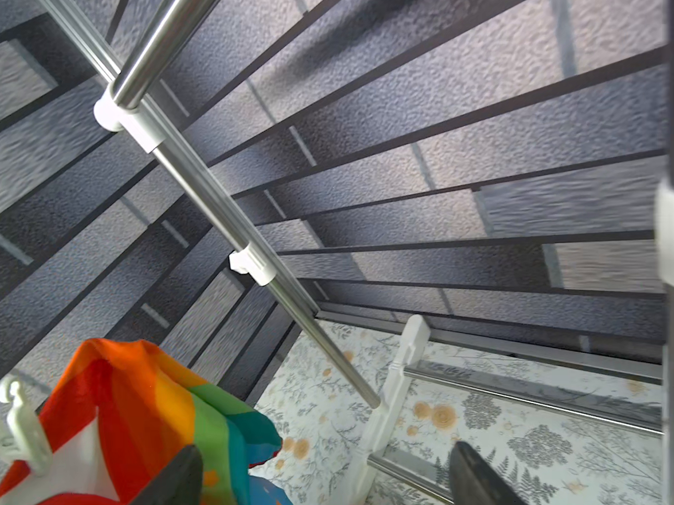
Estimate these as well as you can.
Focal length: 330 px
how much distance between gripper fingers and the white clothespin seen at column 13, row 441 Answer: 22.0cm from the fingertips.
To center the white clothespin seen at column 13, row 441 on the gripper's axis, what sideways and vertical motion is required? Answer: Move the gripper 18.9cm left and 8.7cm down.
